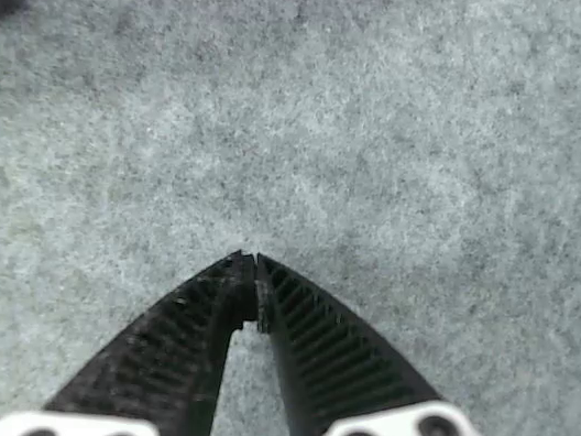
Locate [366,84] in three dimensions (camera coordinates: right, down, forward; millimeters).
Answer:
(21, -37, 137)

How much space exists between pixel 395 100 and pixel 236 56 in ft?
0.151

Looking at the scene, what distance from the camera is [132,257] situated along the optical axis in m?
0.135

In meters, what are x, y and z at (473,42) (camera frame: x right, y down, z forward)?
(0.050, -0.048, 0.137)

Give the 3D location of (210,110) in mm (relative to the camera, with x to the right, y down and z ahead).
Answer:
(-22, -30, 138)

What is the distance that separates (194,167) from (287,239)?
0.106 ft

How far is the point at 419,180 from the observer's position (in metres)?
0.136

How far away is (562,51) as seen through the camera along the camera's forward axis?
136mm

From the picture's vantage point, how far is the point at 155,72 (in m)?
0.139

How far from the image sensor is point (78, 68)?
13.9cm

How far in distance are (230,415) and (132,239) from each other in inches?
2.10

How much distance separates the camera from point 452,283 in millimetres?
135

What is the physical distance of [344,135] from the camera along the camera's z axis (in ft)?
0.449

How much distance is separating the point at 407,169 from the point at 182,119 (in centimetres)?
6.4

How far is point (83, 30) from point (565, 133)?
0.136 meters

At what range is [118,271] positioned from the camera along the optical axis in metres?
0.135

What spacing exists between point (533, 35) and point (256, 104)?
0.256ft

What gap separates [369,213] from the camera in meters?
0.136
